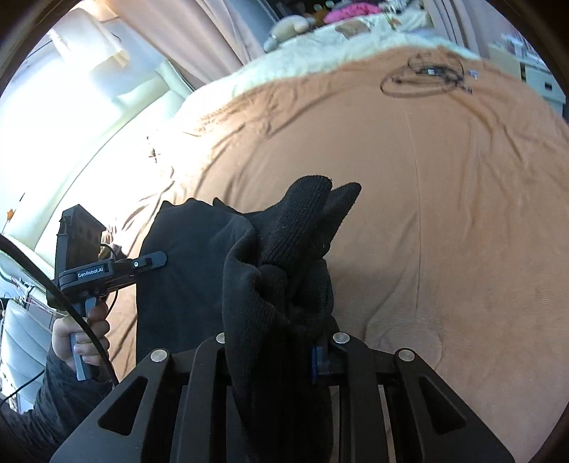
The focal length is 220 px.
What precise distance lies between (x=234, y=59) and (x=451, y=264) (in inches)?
67.13

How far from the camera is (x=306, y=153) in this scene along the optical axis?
0.391 m

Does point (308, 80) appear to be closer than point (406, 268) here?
No

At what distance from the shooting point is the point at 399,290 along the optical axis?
18.1 cm

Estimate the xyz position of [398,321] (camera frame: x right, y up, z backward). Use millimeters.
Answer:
(98, -65, -166)

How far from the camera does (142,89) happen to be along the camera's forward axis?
1.147 m

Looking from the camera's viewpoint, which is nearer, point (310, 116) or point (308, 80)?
point (310, 116)

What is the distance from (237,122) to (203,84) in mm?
1074

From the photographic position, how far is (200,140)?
948 millimetres

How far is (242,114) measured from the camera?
0.801m

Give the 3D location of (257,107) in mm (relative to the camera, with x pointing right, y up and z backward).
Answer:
(-93, 511, -748)

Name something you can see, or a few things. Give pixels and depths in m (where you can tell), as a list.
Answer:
- coiled black cable (423,77)
- brown blanket (445,214): 0.190 m

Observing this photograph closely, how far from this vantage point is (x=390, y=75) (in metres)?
0.426

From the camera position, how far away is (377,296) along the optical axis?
0.617 ft

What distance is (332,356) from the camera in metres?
0.076

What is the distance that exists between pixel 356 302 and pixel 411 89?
0.471m

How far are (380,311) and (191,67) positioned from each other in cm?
192.7

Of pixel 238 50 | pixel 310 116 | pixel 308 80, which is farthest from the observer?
pixel 238 50
